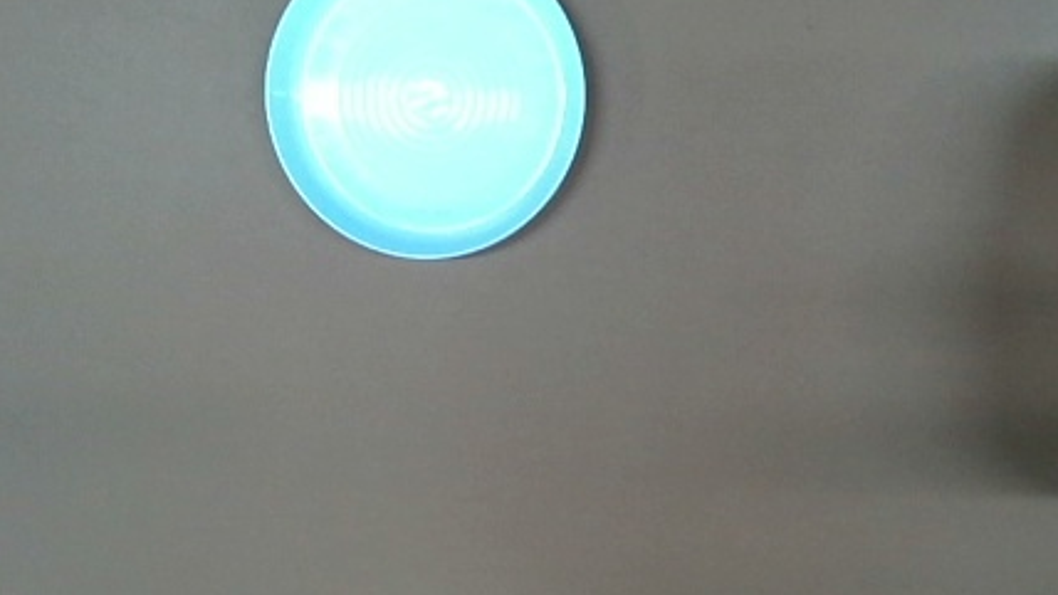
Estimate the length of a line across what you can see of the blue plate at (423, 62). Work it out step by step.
True size ≈ 18.2 cm
Edge pixels: (268, 93), (584, 93)
Apparent size = 584 − 268 = 316 px
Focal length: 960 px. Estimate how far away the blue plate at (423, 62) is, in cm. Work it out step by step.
Distance = focal length × true size / apparent size = 960 × 18.2 / 316 = 55.3 cm
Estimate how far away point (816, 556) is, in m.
0.587
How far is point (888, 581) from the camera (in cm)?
58.6
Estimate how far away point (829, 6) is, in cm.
53.9
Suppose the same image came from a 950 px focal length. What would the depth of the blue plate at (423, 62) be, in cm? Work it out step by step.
Distance = focal length × true size / apparent size = 950 × 18.2 / 316 = 54.7 cm
